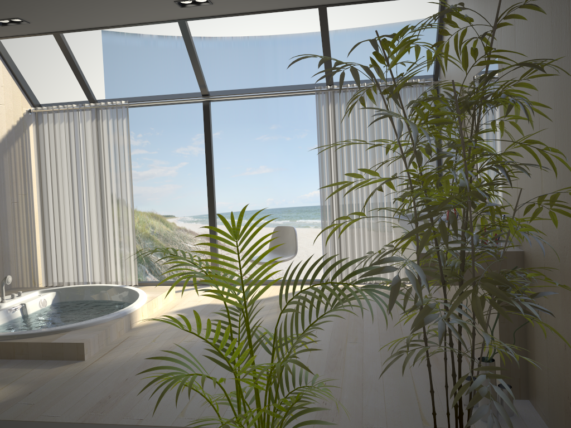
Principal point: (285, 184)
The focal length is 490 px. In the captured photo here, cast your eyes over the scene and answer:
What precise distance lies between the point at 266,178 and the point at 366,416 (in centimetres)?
1335

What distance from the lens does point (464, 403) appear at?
99.7 inches

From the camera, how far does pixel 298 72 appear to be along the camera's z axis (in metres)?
15.6

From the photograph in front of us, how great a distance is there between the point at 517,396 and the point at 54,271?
16.4ft

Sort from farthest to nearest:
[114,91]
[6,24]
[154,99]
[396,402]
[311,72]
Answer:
[311,72] > [114,91] > [154,99] > [6,24] > [396,402]

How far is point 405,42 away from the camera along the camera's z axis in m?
1.34

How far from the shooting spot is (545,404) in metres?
2.30

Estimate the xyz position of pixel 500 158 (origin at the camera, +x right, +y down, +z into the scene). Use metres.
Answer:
(0.68, -0.08, 1.56)

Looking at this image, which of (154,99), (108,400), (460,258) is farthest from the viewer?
(154,99)

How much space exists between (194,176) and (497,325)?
13448mm

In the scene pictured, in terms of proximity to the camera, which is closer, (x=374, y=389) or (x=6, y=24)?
(x=374, y=389)

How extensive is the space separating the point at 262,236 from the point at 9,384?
12738 mm

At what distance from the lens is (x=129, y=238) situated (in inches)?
217

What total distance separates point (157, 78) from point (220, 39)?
2.34 m

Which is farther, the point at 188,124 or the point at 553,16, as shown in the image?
the point at 188,124

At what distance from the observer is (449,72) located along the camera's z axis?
175 inches

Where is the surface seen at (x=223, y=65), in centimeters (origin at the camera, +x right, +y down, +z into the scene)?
(-195, -374, 1551)

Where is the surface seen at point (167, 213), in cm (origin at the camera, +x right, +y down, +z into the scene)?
(-363, 90, 1514)

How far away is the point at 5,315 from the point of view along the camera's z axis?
4.38 m

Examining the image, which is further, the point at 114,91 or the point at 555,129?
the point at 114,91

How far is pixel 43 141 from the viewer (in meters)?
5.70

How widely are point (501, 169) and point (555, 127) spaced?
2.71ft

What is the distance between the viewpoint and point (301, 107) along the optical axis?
51.2 ft
